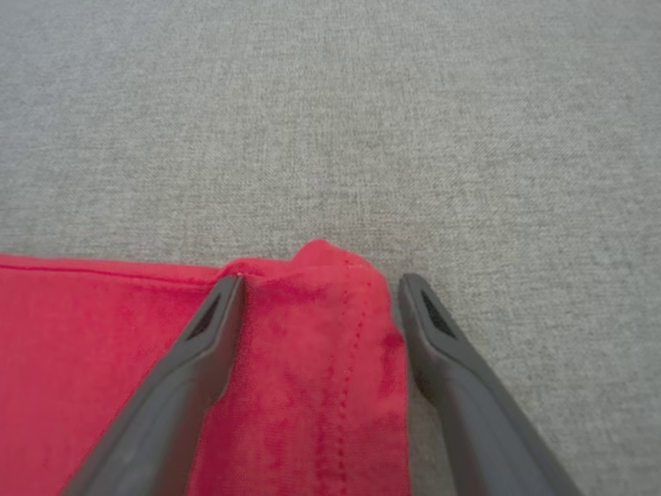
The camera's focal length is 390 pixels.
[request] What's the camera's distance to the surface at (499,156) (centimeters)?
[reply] It's about 11.8 cm away.
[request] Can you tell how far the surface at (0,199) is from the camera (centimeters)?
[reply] 12.2 cm from the camera.
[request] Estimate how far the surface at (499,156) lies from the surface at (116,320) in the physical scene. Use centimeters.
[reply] They're about 11.7 cm apart.
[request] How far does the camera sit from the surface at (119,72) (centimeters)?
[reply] Around 14.9 cm.
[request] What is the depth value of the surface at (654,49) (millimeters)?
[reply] Somewhere near 143 mm.
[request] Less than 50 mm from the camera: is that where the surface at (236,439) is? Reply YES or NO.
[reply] NO
